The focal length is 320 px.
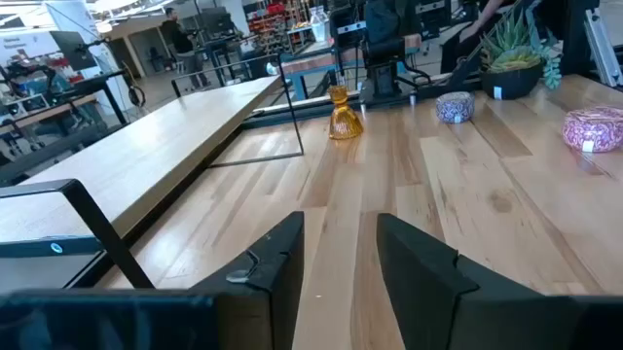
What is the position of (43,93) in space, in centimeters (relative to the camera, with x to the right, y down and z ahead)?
(-246.8, -77.4, 284.7)

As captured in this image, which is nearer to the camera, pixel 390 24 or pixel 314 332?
pixel 314 332

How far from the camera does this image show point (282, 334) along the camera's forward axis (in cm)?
7.2

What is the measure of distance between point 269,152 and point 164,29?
3784mm

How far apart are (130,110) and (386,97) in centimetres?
383.1

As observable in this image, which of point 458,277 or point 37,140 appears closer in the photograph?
point 458,277

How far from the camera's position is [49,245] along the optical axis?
7.68 inches

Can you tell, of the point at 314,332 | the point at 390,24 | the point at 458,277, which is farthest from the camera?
the point at 390,24

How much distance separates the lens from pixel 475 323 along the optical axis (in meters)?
0.053

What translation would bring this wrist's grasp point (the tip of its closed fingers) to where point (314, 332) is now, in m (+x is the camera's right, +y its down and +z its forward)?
(-0.009, 0.117, 0.170)

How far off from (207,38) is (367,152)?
3.726 metres

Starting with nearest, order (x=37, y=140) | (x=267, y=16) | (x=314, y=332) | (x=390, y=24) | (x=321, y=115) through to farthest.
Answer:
(x=314, y=332)
(x=390, y=24)
(x=321, y=115)
(x=37, y=140)
(x=267, y=16)

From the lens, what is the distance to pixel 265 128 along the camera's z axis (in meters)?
0.828

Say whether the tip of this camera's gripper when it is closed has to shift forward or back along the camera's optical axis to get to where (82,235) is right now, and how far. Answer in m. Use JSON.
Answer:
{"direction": "forward", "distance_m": 0.077}

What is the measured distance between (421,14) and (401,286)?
61.8 centimetres

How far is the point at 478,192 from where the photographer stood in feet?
1.266

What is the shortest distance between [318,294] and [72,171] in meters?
0.285

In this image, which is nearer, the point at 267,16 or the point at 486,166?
the point at 486,166

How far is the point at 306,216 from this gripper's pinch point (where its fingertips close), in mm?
323

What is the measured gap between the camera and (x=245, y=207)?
0.489m

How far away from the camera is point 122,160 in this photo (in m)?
0.315

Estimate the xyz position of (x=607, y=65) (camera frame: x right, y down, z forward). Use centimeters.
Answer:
(53.6, -20.6, 57.0)

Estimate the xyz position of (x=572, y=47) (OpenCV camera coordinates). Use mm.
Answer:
(515, -262, 621)

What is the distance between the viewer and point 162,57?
3.745 m

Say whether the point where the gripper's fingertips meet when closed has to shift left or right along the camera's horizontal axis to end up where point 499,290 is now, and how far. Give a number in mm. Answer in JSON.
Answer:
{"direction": "right", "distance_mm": 25}

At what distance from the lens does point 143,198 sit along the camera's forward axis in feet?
0.736

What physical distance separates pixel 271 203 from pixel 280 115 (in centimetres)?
41.5
